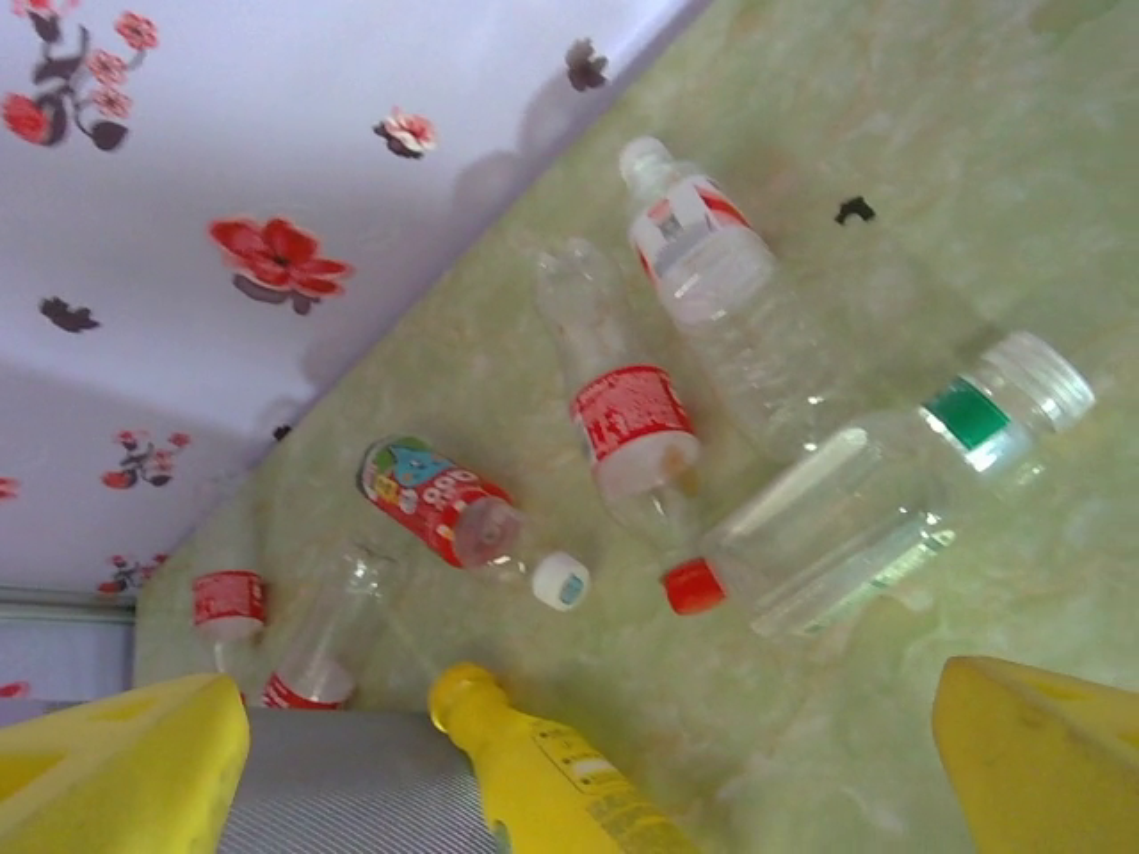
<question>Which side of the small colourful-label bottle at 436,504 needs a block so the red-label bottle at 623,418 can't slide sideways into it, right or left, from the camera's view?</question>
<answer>right</answer>
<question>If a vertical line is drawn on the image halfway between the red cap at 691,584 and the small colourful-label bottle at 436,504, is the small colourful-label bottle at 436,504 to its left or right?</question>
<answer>left</answer>
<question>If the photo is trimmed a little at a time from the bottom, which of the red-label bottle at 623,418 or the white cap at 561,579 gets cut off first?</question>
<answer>the white cap</answer>
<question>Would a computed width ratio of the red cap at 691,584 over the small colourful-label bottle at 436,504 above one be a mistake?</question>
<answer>yes</answer>
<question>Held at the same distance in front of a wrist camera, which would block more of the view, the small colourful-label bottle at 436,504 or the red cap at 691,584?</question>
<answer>the small colourful-label bottle</answer>
